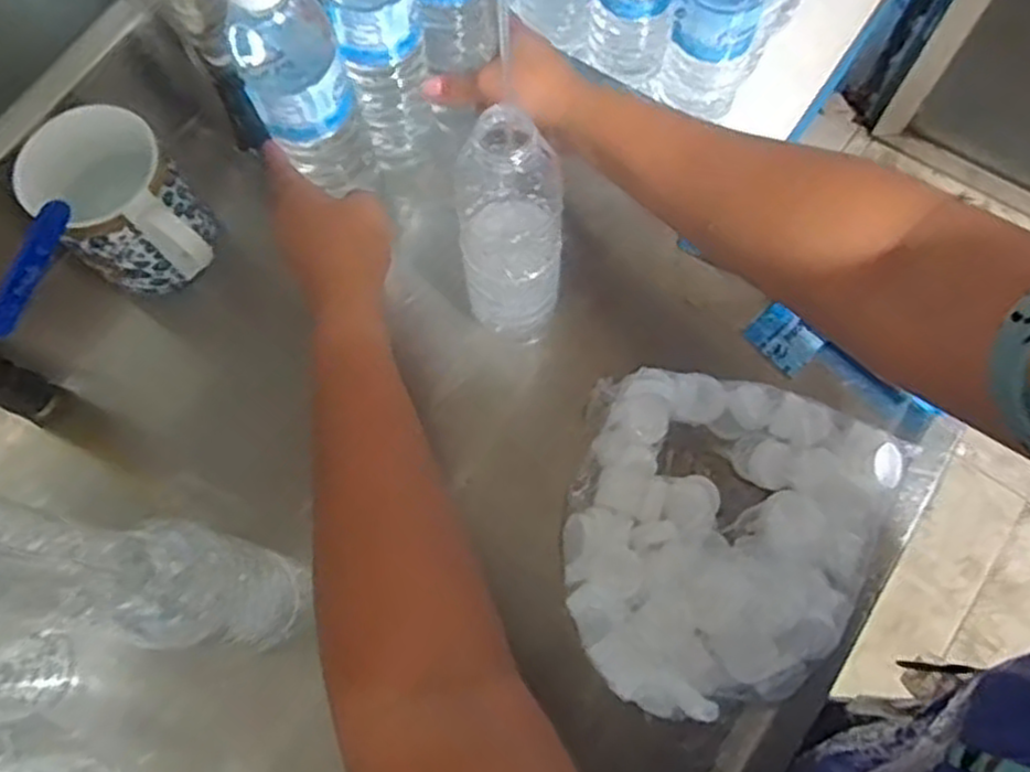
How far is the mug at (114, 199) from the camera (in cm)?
54.1
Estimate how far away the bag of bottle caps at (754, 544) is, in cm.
51.1
